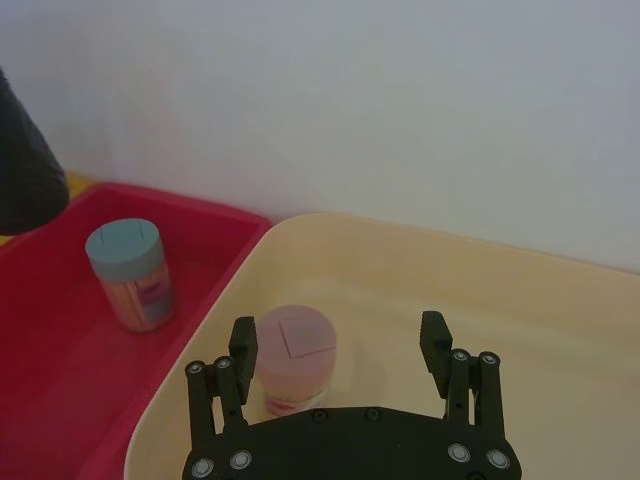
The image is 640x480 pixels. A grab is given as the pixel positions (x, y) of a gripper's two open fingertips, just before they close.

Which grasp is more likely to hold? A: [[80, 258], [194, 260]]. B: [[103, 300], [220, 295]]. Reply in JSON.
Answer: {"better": "A", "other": "slips"}

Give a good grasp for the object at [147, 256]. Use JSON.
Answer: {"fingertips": [[84, 287], [179, 253]]}

